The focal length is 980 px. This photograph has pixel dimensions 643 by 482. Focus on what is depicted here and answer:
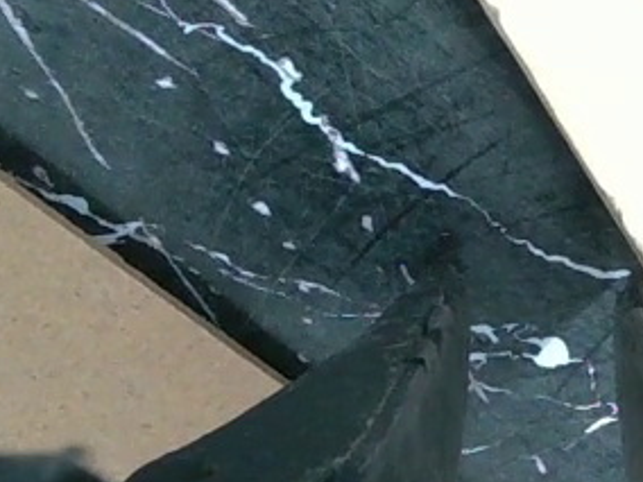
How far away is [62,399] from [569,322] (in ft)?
0.25

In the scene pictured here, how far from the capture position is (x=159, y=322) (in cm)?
14.5

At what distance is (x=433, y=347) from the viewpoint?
110mm

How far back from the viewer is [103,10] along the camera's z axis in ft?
0.42

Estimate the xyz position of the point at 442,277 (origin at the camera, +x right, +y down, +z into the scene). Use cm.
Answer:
(1.8, 0.5, 14.1)

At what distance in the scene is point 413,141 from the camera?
13.8cm

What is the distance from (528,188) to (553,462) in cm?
5.5

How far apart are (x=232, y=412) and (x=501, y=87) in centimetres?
6.2

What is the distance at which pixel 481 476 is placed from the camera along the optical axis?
0.558 ft

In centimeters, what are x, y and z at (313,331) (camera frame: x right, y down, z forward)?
(0.0, 1.3, 15.3)

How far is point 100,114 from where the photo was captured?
0.13 metres

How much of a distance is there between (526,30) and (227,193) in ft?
0.15

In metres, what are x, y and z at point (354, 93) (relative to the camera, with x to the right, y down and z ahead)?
(0.005, -0.020, 0.134)

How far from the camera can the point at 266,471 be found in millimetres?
78

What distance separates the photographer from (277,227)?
143mm

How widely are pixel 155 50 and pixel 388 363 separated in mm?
53

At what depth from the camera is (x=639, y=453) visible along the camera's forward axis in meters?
0.10

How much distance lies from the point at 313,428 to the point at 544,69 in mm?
64
